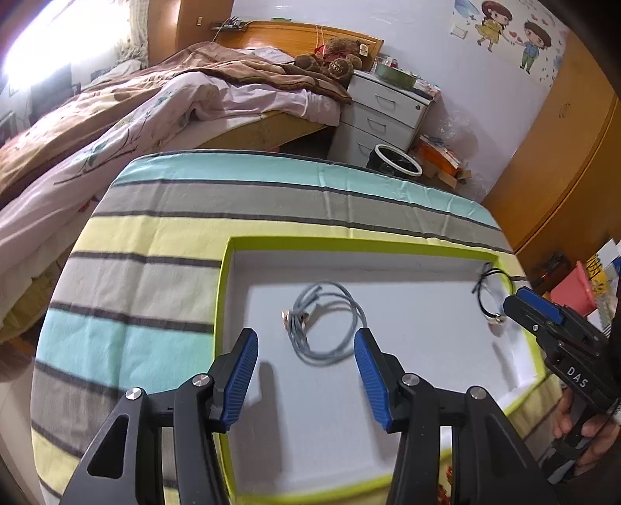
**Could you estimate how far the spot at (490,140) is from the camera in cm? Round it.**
99cm

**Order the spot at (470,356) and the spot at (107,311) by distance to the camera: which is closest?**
the spot at (107,311)

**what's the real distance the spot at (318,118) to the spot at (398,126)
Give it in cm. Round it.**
39cm

